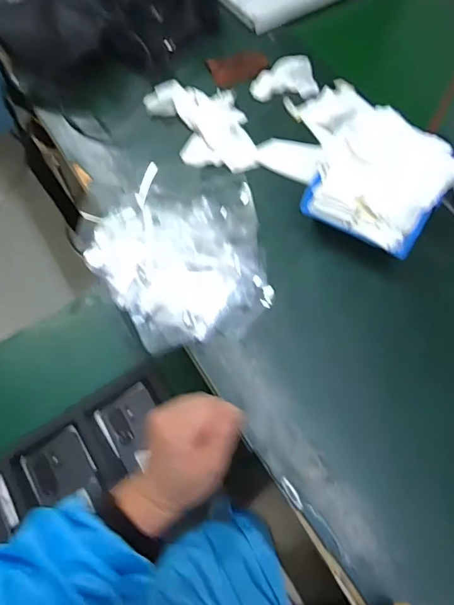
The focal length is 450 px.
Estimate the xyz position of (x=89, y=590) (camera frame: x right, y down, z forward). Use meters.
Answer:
(-0.100, 0.211, 0.329)

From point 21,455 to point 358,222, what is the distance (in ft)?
1.777

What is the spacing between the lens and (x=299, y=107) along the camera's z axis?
0.617 m

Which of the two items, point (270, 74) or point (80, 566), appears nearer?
point (80, 566)

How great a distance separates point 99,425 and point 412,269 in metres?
0.495

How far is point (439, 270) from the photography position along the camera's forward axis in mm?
595

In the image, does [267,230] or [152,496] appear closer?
[152,496]

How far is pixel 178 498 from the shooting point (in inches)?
14.33

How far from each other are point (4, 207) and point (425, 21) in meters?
1.373

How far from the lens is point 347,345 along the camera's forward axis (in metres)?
0.711

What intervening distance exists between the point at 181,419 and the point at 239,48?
23.39 inches

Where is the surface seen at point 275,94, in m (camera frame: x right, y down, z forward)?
(0.069, -0.292, 0.631)

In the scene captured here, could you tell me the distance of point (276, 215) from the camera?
2.236 ft

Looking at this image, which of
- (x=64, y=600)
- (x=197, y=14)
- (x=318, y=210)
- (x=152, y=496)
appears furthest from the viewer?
(x=197, y=14)

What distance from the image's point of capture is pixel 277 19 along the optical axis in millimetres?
698

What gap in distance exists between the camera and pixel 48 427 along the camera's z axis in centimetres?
64.1

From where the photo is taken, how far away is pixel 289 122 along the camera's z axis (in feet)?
2.055

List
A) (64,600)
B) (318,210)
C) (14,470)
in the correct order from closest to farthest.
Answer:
1. (64,600)
2. (318,210)
3. (14,470)

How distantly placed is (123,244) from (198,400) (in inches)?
8.64

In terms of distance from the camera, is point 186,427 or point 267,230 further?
point 267,230

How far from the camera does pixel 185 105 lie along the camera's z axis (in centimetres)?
60.9

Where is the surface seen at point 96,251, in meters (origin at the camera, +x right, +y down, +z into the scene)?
(-0.149, -0.059, 0.515)

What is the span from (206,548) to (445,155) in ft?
1.729
